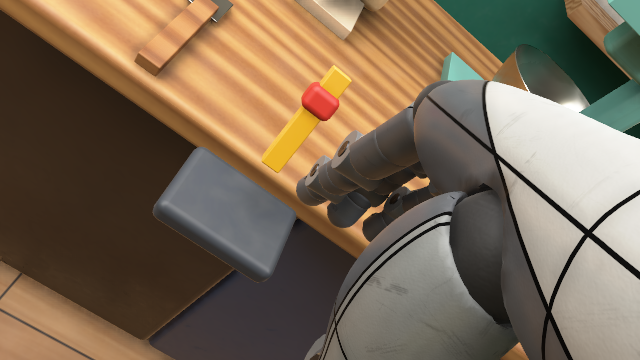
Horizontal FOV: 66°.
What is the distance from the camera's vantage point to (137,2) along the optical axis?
2.077 ft

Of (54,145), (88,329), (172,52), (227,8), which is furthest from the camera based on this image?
(88,329)

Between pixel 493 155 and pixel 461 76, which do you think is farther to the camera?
pixel 461 76

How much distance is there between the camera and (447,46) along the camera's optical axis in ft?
3.691

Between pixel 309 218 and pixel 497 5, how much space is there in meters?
2.247

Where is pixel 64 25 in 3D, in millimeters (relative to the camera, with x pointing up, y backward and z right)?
(174, -557, -288)

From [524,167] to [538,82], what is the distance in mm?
1097

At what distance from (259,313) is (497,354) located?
3.205ft

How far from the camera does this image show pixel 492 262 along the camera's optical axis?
0.080 m

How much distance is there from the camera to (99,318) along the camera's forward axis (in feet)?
4.180

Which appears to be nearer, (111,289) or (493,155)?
(493,155)

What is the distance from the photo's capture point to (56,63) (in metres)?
0.695

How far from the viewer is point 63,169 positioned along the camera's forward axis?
86.4 cm

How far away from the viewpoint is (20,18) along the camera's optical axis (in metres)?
0.564

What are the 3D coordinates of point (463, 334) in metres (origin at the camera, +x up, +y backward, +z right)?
(-0.026, -0.084, 0.024)

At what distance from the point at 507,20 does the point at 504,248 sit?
2751 mm

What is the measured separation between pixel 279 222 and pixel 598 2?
2.370 metres

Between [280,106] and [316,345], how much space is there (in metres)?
0.595

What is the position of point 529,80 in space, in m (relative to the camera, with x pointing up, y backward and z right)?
(0.215, -1.065, 0.452)

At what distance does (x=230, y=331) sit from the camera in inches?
43.80

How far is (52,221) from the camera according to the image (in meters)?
0.997

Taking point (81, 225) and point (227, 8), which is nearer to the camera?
point (227, 8)

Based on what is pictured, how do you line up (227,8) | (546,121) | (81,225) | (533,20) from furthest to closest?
(533,20), (81,225), (227,8), (546,121)
